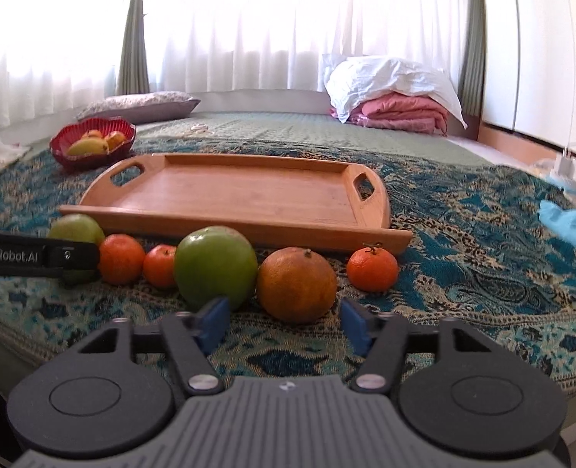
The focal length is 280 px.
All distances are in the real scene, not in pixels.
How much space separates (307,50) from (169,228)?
5.407ft

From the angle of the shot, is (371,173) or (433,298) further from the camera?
(371,173)

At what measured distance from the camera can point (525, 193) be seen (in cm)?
49.6

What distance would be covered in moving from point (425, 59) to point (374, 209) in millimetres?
1740

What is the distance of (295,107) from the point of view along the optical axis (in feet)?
5.435

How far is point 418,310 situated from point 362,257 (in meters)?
0.058

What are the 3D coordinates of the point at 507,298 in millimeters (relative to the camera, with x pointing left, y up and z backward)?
(-188, -56, -189)

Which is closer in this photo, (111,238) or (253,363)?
(253,363)

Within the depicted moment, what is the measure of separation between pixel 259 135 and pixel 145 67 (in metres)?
1.331

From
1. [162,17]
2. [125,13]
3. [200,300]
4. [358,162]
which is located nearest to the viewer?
[200,300]

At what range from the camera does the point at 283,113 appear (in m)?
1.628

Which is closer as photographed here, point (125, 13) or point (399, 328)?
point (399, 328)

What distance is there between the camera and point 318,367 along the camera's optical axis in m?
0.143

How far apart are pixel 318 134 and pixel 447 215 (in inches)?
27.60

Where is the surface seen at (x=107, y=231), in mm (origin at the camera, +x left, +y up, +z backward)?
(190, 2, -260)

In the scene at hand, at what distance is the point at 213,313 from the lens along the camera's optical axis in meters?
0.101

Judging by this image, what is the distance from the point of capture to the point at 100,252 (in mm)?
188

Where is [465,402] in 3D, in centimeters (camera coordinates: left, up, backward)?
(-3.7, -3.5, -4.4)

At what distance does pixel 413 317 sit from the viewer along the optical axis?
178 millimetres

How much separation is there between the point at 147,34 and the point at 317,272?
2.087 m

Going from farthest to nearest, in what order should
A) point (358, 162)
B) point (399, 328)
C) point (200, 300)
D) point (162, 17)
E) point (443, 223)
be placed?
point (162, 17) → point (358, 162) → point (443, 223) → point (200, 300) → point (399, 328)

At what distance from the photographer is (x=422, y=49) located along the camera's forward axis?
1385mm

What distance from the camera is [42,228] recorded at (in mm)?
253
